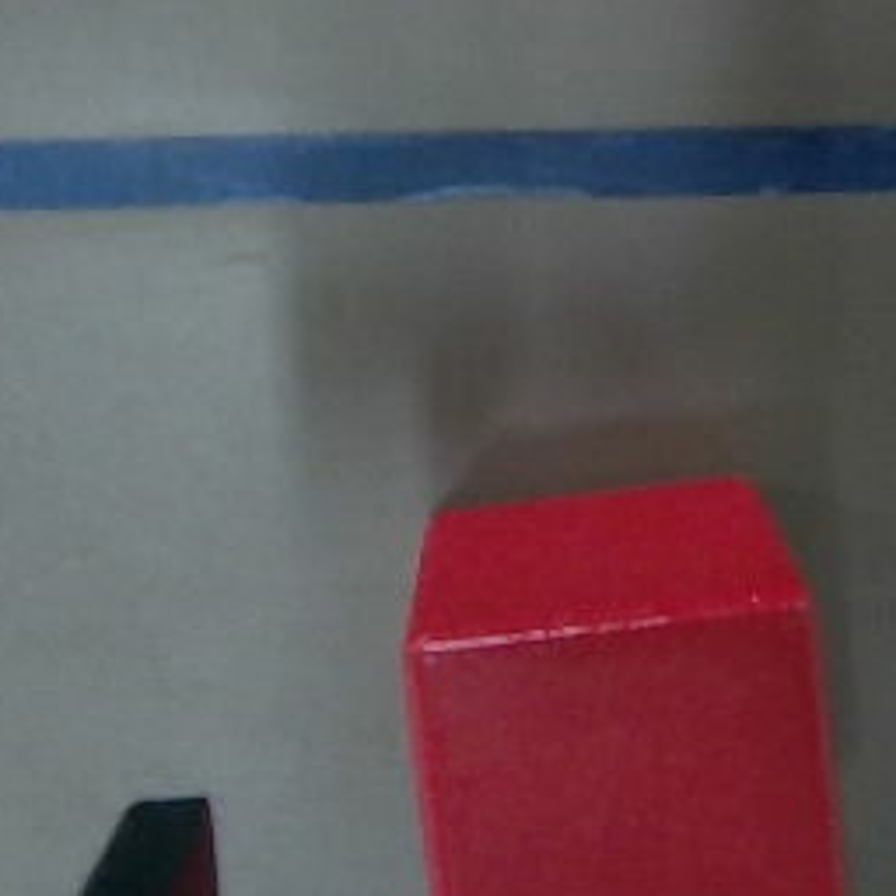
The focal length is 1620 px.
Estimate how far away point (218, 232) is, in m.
0.228
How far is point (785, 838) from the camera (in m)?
0.191
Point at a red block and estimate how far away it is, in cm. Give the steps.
Position in the image: (614, 659)
Endpoints: (419, 769), (822, 720)
Size in pixels = sqrt((822 - 419)^2 + (769 - 720)^2) = 406 px
True size: about 4.7 cm
Distance = focal length * true size / size in pixels = 1620 * 4.7 / 406 = 18.8 cm
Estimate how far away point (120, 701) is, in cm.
23.7
